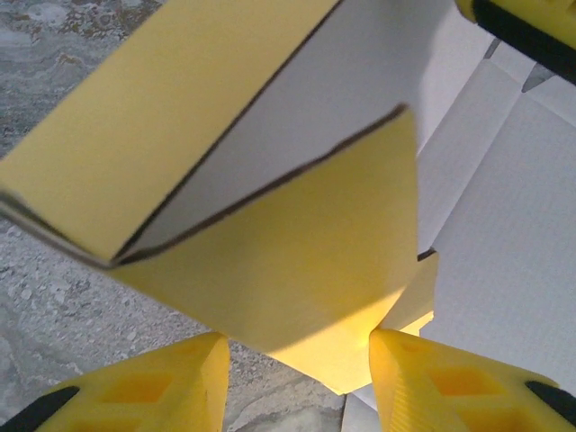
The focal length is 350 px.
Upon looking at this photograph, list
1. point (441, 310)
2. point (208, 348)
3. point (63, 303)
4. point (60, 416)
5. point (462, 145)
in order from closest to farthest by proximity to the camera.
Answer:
point (60, 416) < point (208, 348) < point (63, 303) < point (441, 310) < point (462, 145)

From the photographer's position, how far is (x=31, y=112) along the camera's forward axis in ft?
0.522

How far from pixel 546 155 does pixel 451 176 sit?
6.2cm

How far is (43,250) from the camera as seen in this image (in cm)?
14.8

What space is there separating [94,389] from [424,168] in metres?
0.168

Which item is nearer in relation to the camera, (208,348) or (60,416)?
(60,416)

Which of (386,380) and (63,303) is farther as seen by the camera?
(63,303)

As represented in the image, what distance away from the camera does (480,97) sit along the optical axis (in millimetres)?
197

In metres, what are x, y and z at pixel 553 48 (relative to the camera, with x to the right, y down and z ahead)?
(0.054, -0.035, 0.073)

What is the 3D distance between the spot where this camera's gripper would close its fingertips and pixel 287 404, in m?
0.071

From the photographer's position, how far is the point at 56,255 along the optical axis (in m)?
0.148

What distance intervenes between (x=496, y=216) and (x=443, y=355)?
0.135m

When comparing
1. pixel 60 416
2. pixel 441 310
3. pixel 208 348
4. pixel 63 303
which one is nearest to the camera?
pixel 60 416

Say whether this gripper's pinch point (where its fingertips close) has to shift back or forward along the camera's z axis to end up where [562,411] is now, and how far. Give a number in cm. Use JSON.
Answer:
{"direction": "back", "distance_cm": 3.9}

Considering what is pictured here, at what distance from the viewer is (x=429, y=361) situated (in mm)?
71

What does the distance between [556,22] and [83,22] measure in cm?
19.5

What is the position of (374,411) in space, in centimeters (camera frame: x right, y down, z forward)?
(3.6, 8.5, 15.3)

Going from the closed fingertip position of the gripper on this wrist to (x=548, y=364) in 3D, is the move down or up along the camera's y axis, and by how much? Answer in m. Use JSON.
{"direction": "down", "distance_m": 0.037}

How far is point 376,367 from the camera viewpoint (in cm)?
8.6

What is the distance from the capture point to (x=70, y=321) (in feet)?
0.470

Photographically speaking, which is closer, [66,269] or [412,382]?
[412,382]

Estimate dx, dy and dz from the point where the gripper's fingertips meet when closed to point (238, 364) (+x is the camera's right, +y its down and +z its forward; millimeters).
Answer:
(-24, 28, 56)

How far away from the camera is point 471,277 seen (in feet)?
0.567

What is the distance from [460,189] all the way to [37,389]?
8.23 inches

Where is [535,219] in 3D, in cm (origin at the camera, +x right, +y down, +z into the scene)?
(12.9, 0.1, 18.5)

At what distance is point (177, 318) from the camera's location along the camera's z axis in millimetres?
150

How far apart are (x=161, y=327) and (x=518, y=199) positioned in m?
0.188
